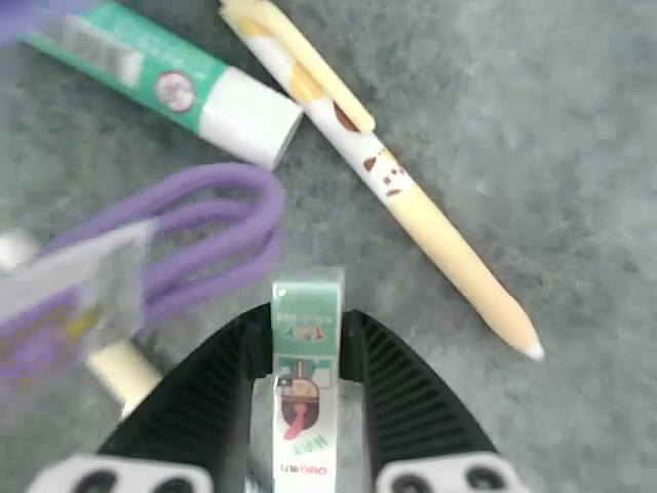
The distance from the camera to the green glue stick at (155,75) comes out to 113 millimetres.
The range from the camera to the small green-and-white eraser at (305,390) is 125 millimetres.
The estimated depth of the yellow pen at (411,205) from the camera is 131 millimetres.
The estimated depth of pixel (353,303) from the camera is 147 millimetres.
The camera sees pixel (160,260) at a depth of 144 millimetres.
The z-distance from the camera to pixel (491,103) is 133 millimetres.
The 3D distance between the small green-and-white eraser at (305,390) and pixel (322,274) comes to 32 millimetres.
